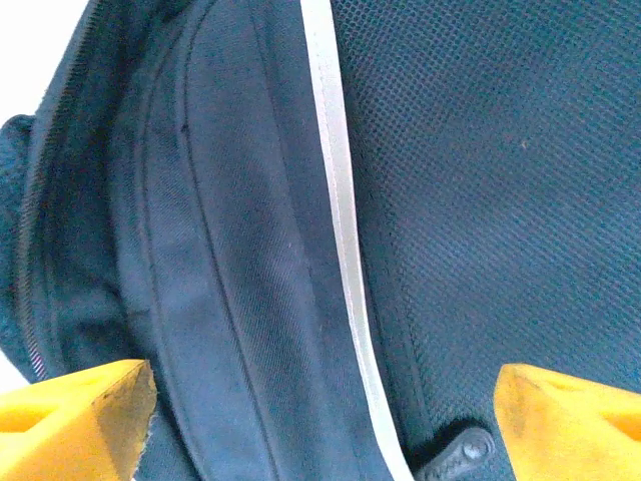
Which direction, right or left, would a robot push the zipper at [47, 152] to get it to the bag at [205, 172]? Right.
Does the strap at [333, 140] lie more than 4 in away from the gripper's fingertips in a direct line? No.
